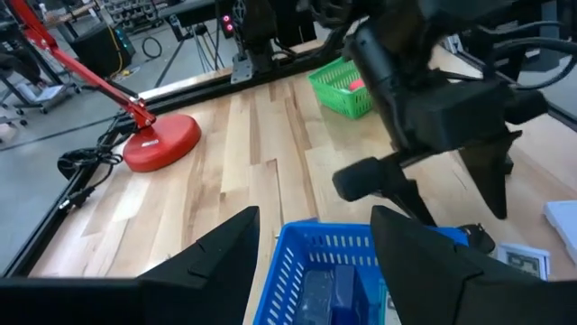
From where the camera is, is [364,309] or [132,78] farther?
[132,78]

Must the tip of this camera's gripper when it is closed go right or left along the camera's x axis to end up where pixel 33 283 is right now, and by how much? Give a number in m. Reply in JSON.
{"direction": "left", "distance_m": 0.041}

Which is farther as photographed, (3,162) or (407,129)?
(3,162)

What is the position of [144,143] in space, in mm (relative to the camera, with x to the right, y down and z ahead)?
(-270, -39, 536)

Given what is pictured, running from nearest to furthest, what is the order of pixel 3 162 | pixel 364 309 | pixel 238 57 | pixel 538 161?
pixel 364 309 < pixel 538 161 < pixel 238 57 < pixel 3 162

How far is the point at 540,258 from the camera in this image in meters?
0.238

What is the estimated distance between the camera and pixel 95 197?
1.628 feet

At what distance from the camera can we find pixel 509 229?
276 millimetres

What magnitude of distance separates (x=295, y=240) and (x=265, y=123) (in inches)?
11.89

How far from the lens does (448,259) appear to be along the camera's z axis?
0.066 metres

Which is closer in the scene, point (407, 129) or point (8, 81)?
point (407, 129)

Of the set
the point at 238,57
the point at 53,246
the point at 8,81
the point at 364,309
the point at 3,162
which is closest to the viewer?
the point at 364,309

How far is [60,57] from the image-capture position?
50.9 cm

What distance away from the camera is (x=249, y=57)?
0.655m

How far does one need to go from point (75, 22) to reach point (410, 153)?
5492 mm

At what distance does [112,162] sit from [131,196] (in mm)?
107

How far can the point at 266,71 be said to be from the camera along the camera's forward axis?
2.163 ft

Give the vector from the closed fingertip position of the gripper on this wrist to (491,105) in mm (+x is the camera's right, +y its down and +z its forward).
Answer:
(122, -59, 81)

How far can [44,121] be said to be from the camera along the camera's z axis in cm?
348.5

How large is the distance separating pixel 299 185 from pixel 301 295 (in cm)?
15.6

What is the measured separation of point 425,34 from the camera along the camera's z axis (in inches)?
8.05

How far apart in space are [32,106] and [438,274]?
4806mm

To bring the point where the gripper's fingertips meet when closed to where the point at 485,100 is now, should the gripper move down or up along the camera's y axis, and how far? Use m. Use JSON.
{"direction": "up", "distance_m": 0.061}

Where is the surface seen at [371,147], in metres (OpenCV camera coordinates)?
(0.114, -0.025, 0.413)

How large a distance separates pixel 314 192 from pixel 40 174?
307.9 centimetres

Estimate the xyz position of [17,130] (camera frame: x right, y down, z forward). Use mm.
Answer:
(-3300, -418, 3482)

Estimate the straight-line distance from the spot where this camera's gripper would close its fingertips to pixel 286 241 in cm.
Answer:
16.5
